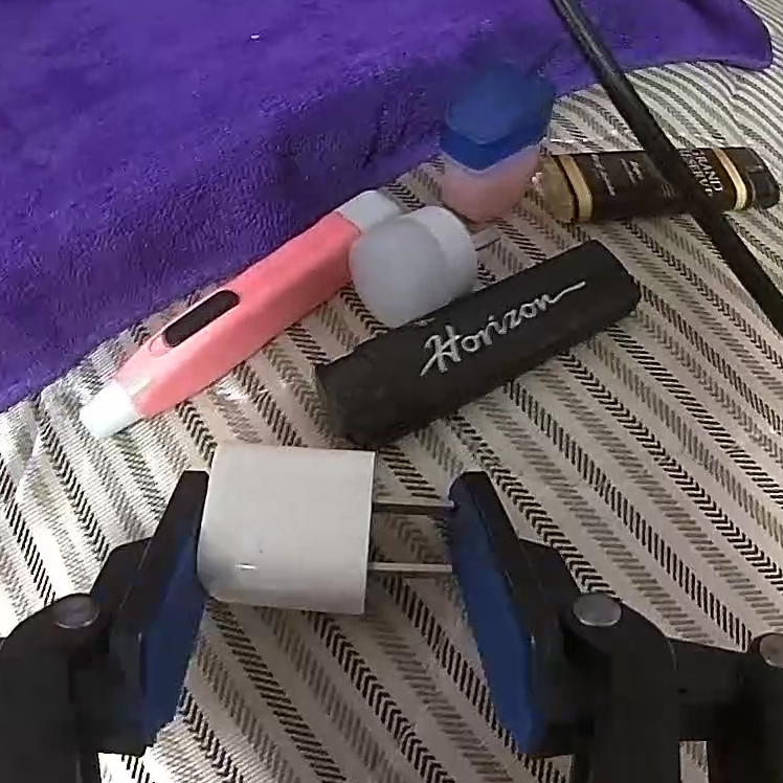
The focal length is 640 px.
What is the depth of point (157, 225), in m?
0.14
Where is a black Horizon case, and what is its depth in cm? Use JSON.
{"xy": [479, 341], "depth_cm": 13.5}
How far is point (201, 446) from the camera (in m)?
0.14
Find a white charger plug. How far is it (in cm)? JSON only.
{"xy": [286, 530], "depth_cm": 9.9}
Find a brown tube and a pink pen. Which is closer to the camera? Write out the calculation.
Brown tube: at (657, 183), depth ≈ 16.2 cm
Pink pen: at (228, 320), depth ≈ 13.7 cm
Comparison: 13.7 < 16.2
Closer: pink pen
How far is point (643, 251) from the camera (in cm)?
16.0
